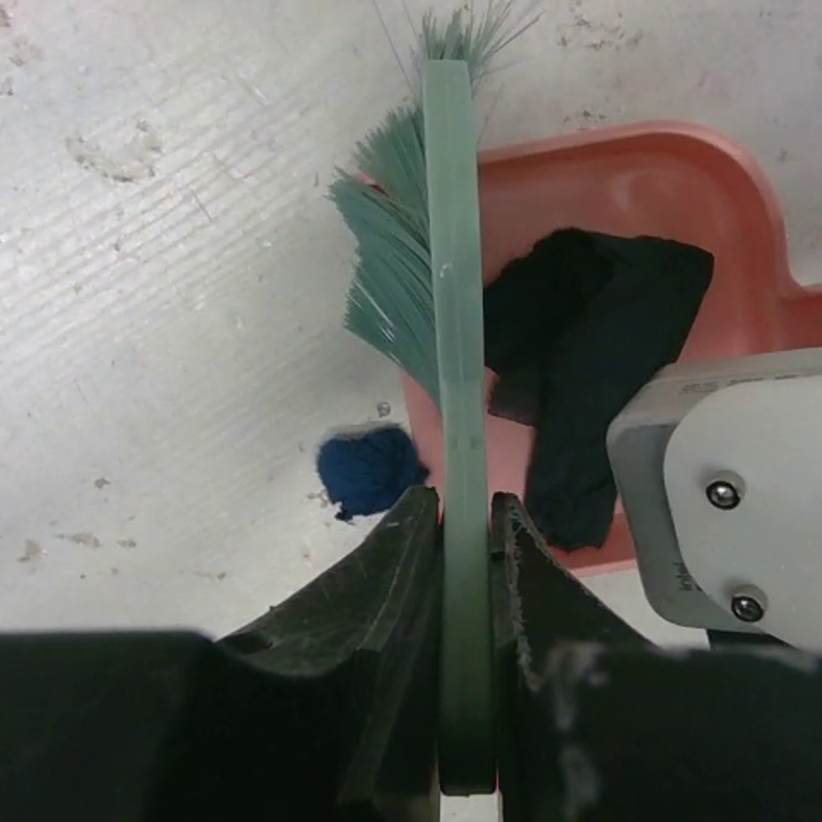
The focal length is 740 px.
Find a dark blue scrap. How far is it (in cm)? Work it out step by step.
Location: (369, 471)
Endpoints: (324, 487), (414, 446)
Span in pixels = √((414 − 324)² + (487 − 446)²) = 99 px
True span ≈ 3.4 cm
Depth = focal length × true span ÷ span in pixels = 740 × 3.4 ÷ 99 = 25.4 cm
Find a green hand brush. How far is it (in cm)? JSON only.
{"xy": [458, 326], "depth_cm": 12.1}
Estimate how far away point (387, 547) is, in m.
0.106
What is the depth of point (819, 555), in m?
0.105
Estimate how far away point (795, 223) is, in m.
0.275
